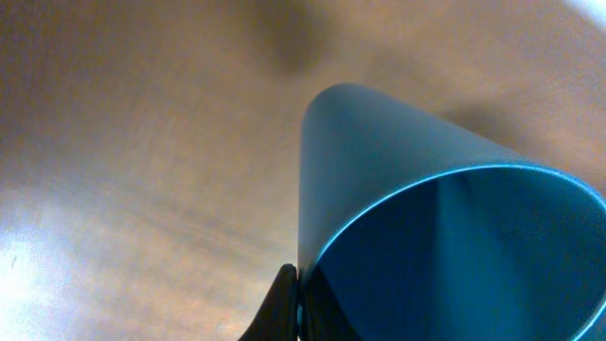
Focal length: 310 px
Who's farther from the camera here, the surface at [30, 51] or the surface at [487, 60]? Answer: I think the surface at [487, 60].
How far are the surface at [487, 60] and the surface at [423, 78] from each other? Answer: About 73 millimetres.
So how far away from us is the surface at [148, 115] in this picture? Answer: 283 millimetres, roughly.
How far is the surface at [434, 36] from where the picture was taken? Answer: The camera is 305 millimetres from the surface at [434, 36].
